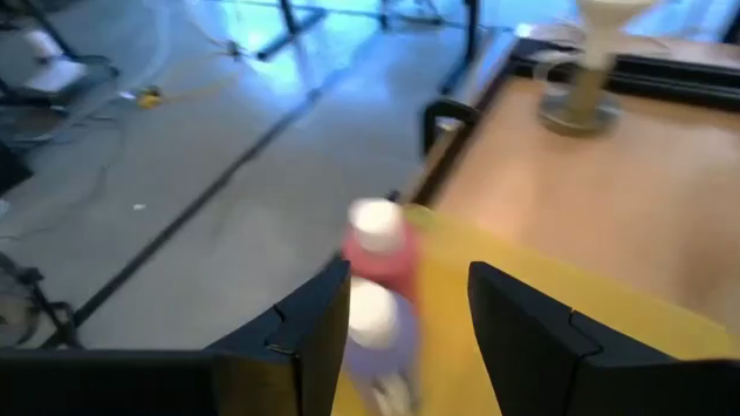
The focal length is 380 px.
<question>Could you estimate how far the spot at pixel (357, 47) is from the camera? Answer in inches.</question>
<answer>100.1 inches</answer>
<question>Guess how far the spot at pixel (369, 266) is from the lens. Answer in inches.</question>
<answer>8.9 inches</answer>
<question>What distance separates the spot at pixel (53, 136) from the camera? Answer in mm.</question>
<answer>2272 millimeters</answer>
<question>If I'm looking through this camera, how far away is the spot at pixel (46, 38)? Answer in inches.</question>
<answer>103.1 inches</answer>
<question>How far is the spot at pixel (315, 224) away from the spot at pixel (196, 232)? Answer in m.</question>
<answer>0.522 meters</answer>
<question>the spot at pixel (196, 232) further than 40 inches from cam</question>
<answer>yes</answer>
